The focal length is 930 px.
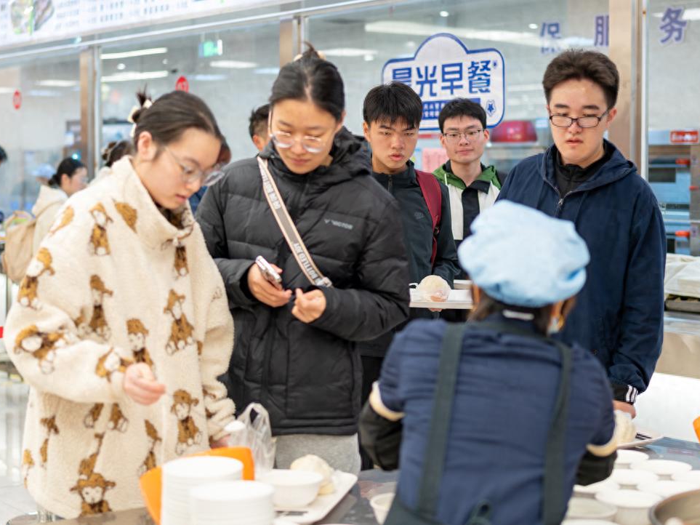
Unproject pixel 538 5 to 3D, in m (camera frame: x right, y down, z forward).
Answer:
(1.09, -1.49, 5.39)

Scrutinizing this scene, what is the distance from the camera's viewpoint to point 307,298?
84.7 inches

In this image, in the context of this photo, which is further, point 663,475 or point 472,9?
point 472,9

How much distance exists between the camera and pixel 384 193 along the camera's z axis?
238cm

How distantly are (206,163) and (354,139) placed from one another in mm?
529

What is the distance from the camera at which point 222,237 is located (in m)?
2.45

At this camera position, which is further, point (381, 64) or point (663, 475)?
point (381, 64)

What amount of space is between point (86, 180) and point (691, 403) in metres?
5.52

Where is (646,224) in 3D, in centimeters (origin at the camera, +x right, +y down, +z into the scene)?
(81, -10, 254)

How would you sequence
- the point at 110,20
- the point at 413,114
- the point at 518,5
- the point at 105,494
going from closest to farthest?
the point at 105,494, the point at 413,114, the point at 518,5, the point at 110,20

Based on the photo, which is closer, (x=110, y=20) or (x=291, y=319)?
(x=291, y=319)

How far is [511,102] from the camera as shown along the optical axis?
545 cm

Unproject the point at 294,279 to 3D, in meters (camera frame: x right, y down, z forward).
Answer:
(-0.14, 0.04, 2.32)

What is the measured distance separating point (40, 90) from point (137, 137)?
25.4 ft

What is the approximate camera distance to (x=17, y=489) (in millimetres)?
4826

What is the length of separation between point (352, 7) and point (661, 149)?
7.20 feet

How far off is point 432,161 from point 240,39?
210cm

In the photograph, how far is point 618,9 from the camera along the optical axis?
479 centimetres

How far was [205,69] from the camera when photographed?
7341 mm

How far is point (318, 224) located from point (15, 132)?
8.23m

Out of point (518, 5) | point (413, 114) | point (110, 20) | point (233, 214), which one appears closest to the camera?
point (233, 214)

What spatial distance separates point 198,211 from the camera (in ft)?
8.22

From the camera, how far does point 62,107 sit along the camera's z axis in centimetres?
893
